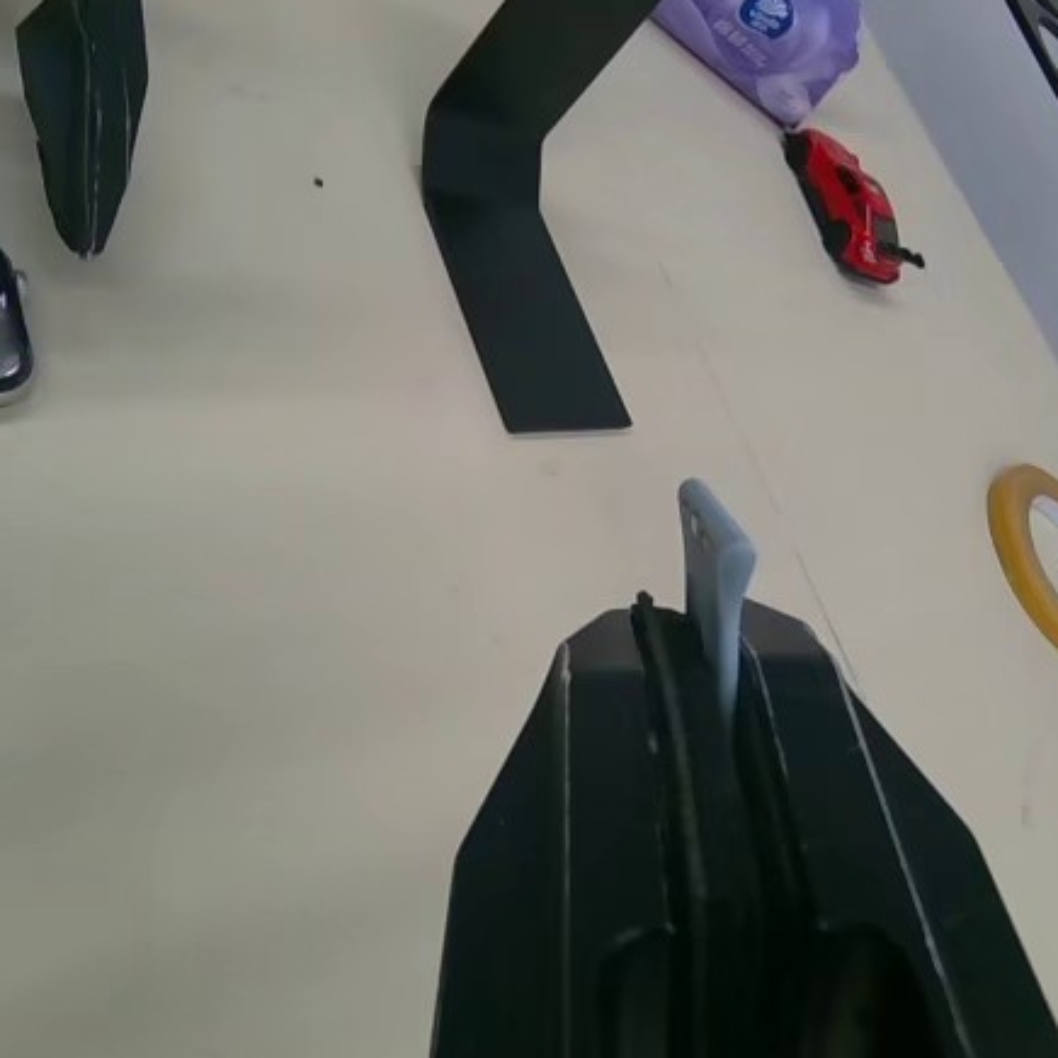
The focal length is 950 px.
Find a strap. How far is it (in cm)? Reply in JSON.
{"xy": [717, 586], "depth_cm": 7.3}
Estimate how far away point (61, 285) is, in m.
0.227
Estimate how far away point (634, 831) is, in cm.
6.2
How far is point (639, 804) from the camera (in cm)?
6.3
